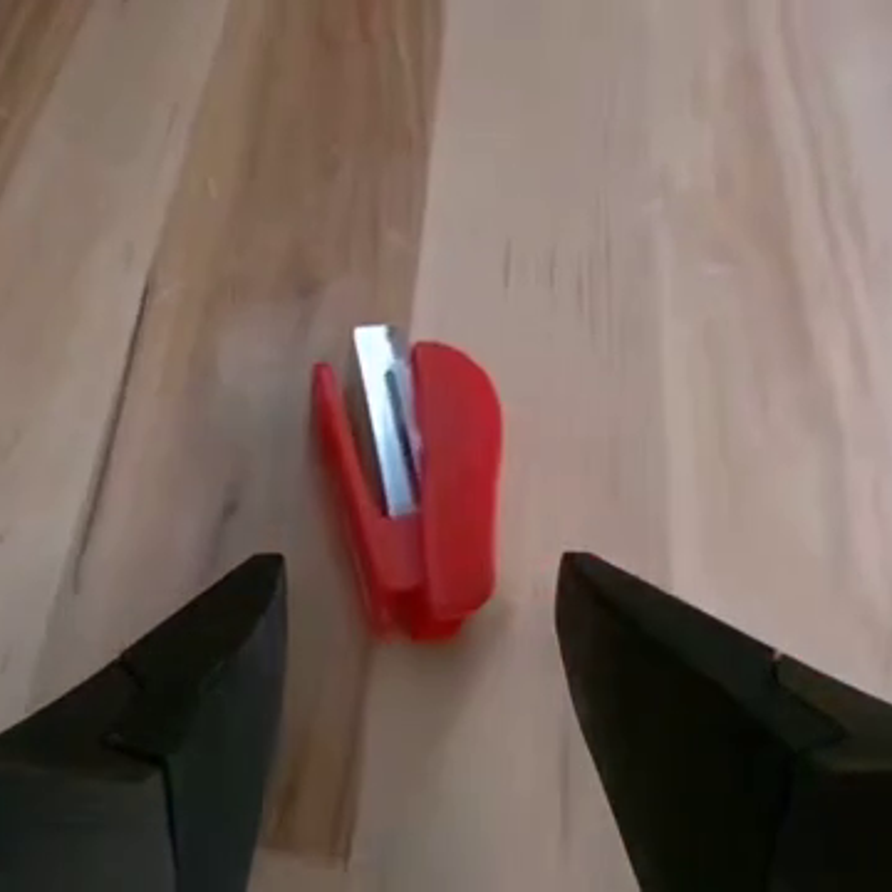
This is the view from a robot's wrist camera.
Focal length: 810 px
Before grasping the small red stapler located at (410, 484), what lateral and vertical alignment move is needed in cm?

0.3 left; 1.4 up

